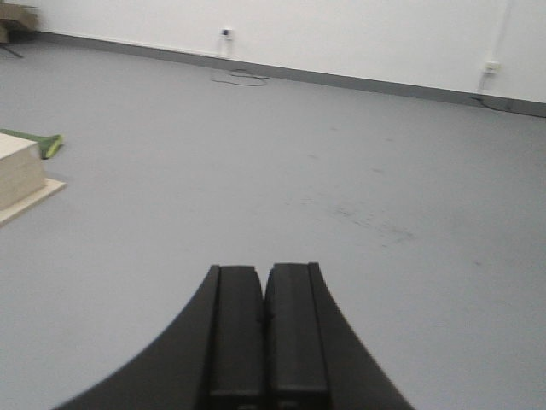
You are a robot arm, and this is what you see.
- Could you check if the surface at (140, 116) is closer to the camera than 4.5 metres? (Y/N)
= Y
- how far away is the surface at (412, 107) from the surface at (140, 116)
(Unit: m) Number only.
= 1.96
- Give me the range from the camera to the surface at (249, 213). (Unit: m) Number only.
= 1.77
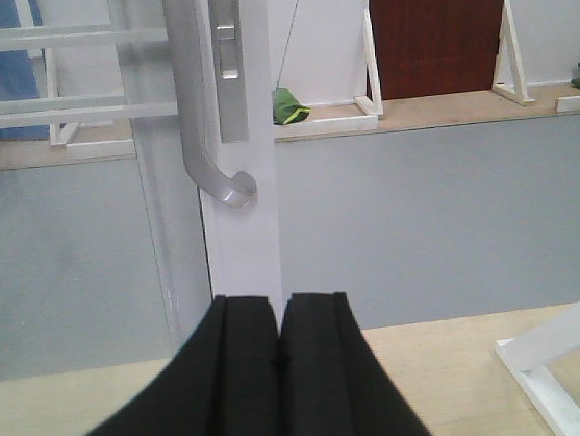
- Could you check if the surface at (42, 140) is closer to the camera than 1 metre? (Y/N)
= Y
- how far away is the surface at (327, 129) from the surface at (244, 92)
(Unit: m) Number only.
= 2.45
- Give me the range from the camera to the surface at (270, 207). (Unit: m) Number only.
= 0.53
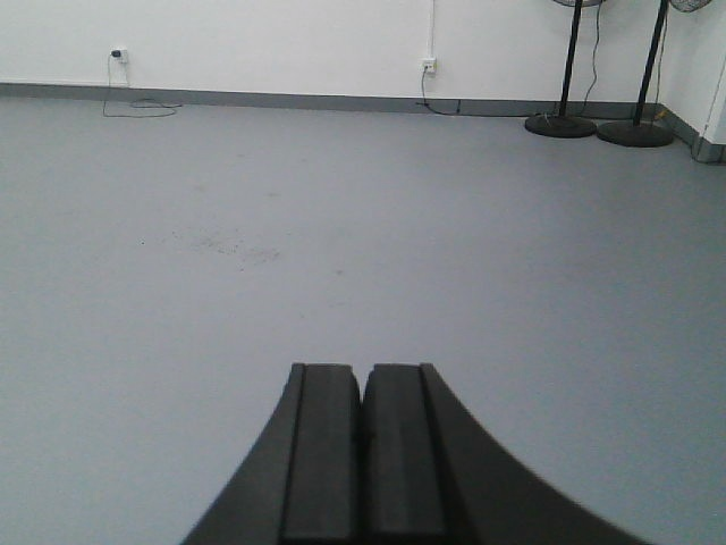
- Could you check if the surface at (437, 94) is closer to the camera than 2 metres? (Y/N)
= N
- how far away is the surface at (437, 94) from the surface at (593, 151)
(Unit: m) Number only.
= 1.12
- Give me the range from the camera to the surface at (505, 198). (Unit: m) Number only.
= 2.46
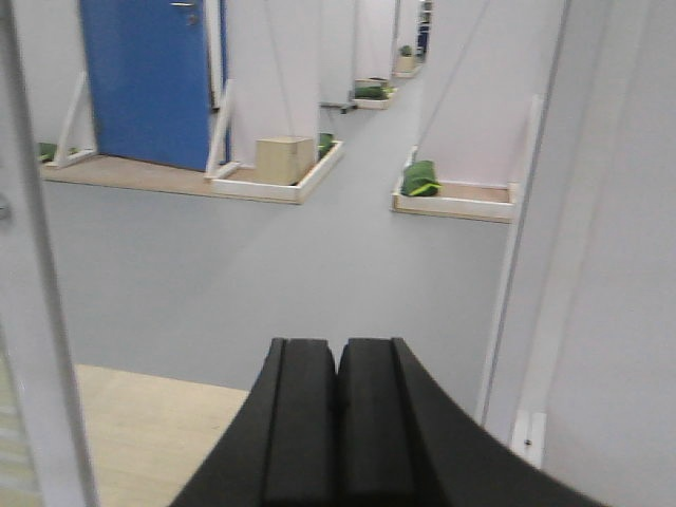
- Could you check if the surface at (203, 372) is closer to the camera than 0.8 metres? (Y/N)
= N
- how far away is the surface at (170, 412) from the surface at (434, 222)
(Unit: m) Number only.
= 1.74
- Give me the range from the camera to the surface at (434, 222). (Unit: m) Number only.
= 2.73
